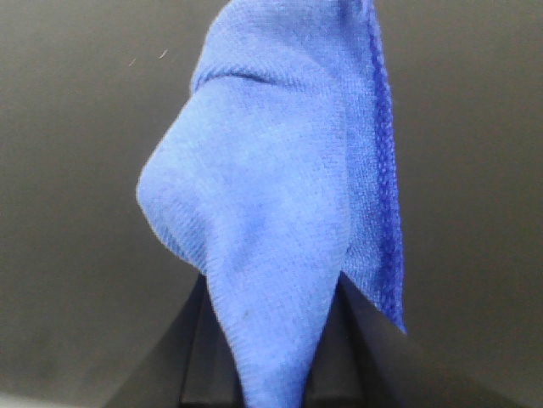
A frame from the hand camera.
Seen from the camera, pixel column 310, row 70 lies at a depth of 4.7 in.
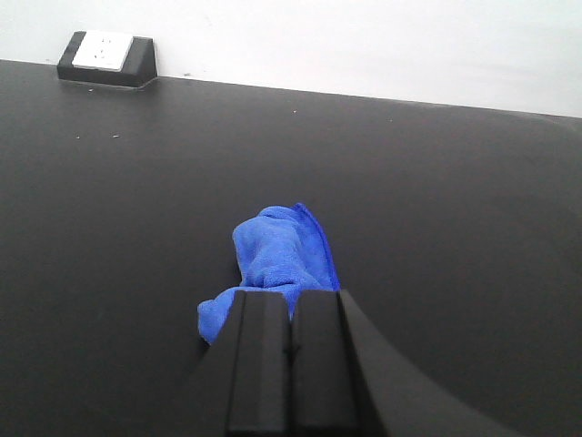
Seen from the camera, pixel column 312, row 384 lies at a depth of 3.3 in.
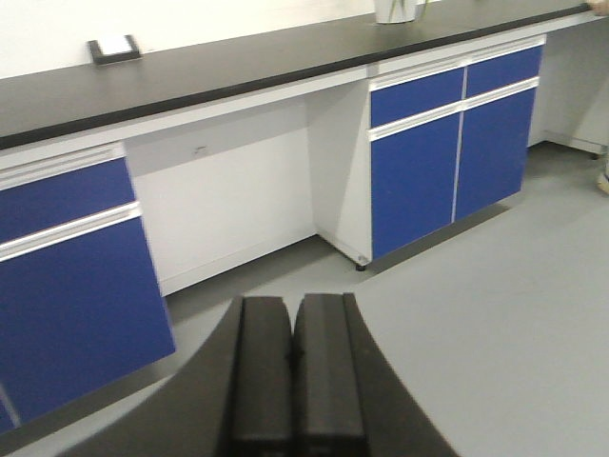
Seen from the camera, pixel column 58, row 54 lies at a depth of 60.4 in.
